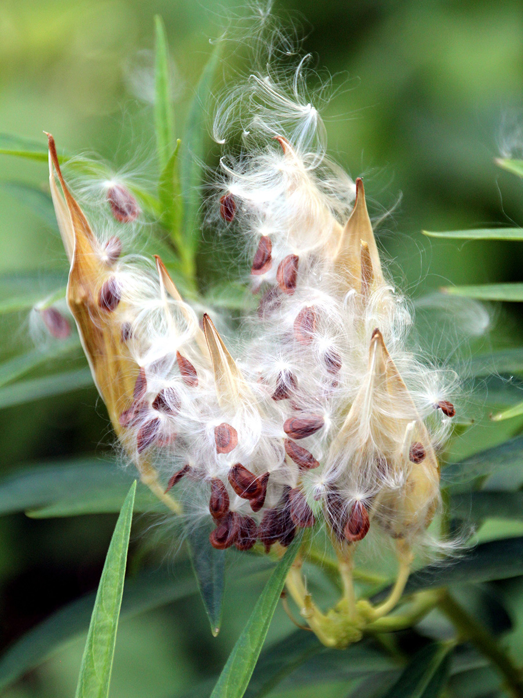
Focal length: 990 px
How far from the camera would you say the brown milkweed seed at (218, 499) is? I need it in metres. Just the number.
0.136
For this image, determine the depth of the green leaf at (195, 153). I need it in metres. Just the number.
0.175
